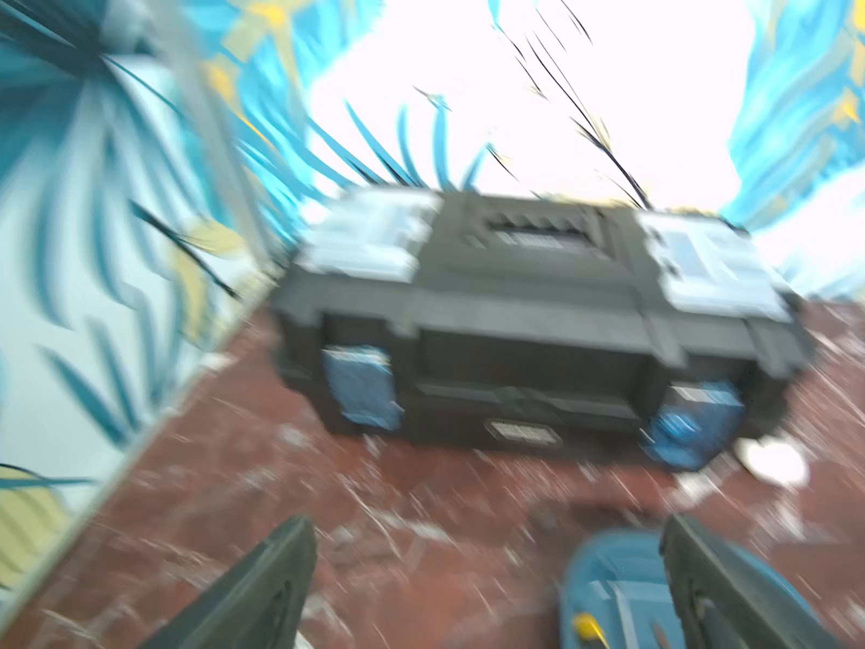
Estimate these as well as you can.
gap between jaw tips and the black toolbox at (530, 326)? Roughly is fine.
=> I'd put it at 0.16 m.
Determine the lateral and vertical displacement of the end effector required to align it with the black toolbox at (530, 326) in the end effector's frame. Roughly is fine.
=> The gripper should go 0.03 m to the right and 0.03 m down.
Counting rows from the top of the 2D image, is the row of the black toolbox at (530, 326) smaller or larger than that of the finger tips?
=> The row number is smaller for the black toolbox at (530, 326).
